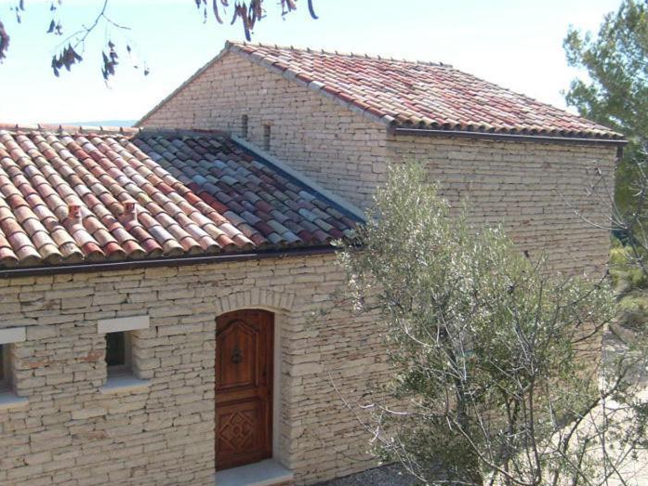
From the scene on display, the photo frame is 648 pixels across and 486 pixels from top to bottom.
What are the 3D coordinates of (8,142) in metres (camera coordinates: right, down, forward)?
(-3.99, -1.27, 9.16)

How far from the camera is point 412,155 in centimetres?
920

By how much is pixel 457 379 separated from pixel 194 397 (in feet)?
10.8

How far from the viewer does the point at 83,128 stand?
33.8 ft

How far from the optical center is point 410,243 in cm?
622

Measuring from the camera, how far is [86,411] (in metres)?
7.12

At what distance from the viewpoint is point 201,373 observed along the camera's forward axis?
25.7 ft

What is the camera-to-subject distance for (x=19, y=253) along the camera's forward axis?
258 inches

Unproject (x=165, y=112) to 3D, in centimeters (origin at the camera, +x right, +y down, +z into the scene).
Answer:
(-316, -260, 1441)

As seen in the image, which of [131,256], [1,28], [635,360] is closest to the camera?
[1,28]

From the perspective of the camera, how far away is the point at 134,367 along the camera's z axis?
7.62 meters

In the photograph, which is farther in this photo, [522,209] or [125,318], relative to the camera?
[522,209]

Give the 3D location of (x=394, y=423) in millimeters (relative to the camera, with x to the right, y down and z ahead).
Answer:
(707, 1805, 7089)

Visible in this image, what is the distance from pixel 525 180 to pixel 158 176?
5262 mm

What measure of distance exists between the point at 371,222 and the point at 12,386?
12.6ft

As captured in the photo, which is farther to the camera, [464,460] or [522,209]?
[522,209]

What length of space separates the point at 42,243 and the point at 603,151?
28.9ft

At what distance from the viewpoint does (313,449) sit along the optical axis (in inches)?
342

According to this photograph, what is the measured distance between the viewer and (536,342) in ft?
18.0

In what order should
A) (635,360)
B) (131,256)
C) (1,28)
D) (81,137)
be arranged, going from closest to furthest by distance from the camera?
(1,28) < (635,360) < (131,256) < (81,137)

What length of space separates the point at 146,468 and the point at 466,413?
3632 mm

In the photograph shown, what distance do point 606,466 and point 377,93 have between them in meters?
6.55

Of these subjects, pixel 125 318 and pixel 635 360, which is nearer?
pixel 635 360
